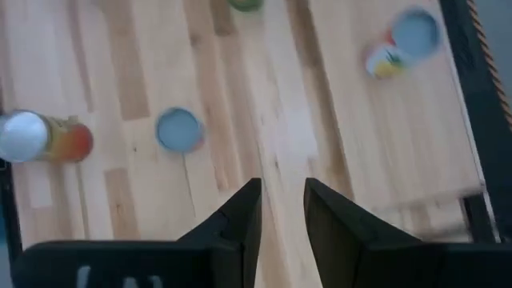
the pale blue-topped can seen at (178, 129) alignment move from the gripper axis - 12.9 cm left, 5.5 cm down
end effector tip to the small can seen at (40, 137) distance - 35.6 cm
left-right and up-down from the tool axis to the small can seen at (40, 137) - 28.3 cm left, 4.7 cm down
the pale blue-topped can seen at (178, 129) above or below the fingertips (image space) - above
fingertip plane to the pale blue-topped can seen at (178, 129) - 27.0 cm
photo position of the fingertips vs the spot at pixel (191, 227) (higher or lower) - higher
